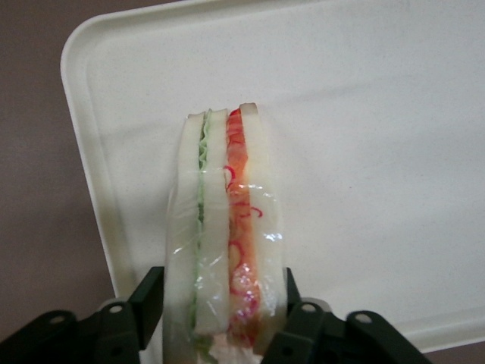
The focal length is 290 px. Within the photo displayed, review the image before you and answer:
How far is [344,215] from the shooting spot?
0.693 ft

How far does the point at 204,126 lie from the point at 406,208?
15.7 cm

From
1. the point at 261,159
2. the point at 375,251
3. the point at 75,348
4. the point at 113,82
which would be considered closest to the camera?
the point at 75,348

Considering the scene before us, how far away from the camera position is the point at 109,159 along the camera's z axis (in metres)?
0.198

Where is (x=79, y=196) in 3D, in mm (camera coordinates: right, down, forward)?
(-115, 7, 204)

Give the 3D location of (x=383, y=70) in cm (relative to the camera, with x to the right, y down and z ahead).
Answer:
(9.6, -8.0, 20.1)

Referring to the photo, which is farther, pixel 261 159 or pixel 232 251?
pixel 261 159

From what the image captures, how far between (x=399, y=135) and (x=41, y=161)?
0.250 metres

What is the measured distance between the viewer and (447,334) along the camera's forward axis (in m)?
0.224

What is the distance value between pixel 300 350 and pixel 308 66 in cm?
17.4

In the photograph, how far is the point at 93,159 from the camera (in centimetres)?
19.7

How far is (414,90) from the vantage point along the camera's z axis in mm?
204

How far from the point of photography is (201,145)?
5.87 inches

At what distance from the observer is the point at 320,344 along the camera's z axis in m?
0.101

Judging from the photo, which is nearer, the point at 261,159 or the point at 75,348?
the point at 75,348

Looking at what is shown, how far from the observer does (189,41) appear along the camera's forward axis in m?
0.193

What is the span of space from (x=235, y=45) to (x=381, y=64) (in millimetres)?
101
